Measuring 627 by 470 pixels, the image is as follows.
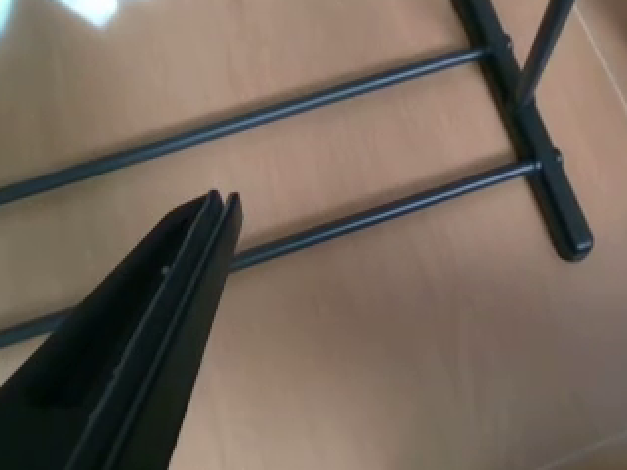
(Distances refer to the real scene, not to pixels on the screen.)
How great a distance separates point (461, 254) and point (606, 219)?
0.615 feet

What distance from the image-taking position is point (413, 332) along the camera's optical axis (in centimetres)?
74.1

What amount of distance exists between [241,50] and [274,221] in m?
0.244

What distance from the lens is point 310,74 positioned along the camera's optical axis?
0.855 meters

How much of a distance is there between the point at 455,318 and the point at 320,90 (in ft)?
1.122

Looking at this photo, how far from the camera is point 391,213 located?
0.768 m

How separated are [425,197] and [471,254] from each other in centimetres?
8.8

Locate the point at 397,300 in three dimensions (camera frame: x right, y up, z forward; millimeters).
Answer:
(100, -77, 754)

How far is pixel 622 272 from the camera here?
730 mm

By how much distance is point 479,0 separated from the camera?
82.3cm

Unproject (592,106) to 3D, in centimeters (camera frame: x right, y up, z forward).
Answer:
(36.3, 17.0, 79.7)

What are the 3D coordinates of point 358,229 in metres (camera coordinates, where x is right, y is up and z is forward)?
(0.055, 0.007, 0.770)

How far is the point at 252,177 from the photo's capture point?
0.819 meters

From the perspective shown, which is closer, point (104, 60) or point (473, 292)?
point (473, 292)

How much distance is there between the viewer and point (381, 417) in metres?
0.718

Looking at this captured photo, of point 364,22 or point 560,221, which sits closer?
point 560,221

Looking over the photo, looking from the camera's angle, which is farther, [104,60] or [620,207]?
[104,60]

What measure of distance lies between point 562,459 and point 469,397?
0.404 feet

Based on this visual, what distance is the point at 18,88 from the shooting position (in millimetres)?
897

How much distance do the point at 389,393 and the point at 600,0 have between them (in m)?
0.604

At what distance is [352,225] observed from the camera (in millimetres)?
769
